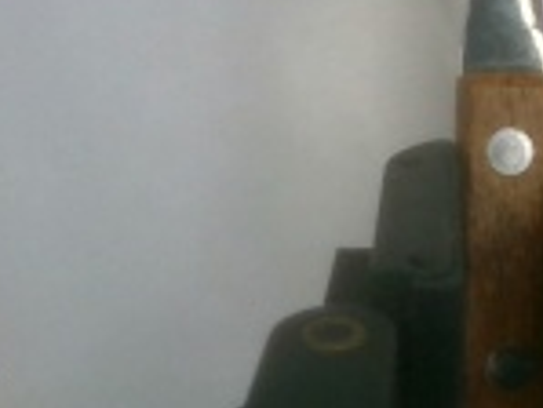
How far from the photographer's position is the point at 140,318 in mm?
143

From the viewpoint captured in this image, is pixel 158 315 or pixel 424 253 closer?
pixel 424 253

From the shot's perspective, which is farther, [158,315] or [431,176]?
[158,315]

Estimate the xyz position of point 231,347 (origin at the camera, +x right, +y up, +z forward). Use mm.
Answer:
(-6, -24, 138)

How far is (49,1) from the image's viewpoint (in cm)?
15.9

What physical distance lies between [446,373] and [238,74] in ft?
0.29

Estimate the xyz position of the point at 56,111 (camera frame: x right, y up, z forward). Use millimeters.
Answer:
(-38, 17, 154)

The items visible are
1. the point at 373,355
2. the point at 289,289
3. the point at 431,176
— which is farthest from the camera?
the point at 289,289

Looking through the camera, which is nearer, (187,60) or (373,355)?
(373,355)

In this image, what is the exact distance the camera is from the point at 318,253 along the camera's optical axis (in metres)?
0.14

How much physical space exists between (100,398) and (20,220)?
35 mm

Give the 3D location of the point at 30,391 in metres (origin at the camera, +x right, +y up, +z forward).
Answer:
(-0.039, -0.031, 0.146)

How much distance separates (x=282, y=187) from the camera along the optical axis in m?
0.14

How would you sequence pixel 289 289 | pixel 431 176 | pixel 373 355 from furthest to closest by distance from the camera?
pixel 289 289 > pixel 431 176 > pixel 373 355

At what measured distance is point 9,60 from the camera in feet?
0.52

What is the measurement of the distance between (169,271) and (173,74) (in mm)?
36

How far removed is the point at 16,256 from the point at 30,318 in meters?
0.01

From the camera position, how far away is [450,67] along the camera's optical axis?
0.448 ft

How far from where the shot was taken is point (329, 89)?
0.464ft

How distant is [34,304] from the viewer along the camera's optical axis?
149 millimetres

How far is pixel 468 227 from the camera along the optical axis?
8.6 centimetres
